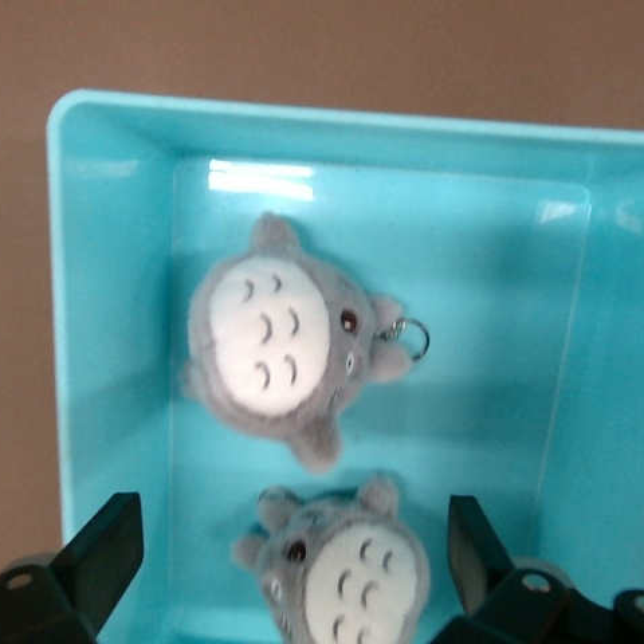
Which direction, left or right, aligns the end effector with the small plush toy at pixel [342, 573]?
Right, no doubt.
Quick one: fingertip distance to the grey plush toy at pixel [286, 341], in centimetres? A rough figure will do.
My estimate: 8 cm.
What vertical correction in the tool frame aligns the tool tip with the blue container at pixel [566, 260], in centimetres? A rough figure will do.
The gripper should go 9 cm up.
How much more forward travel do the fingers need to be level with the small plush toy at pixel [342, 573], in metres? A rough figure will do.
Roughly 0.09 m ahead of the tips.
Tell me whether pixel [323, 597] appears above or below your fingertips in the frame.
Pixel [323, 597] appears below the fingertips in the frame.
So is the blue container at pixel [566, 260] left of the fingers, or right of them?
Confirmed: right.
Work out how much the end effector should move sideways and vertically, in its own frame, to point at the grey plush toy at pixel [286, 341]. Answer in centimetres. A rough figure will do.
The gripper should go 1 cm left and 5 cm up.
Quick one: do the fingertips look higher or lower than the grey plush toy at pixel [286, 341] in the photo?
In the photo, the fingertips appear lower than the grey plush toy at pixel [286, 341].
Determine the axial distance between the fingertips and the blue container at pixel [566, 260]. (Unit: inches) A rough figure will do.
5 in more.
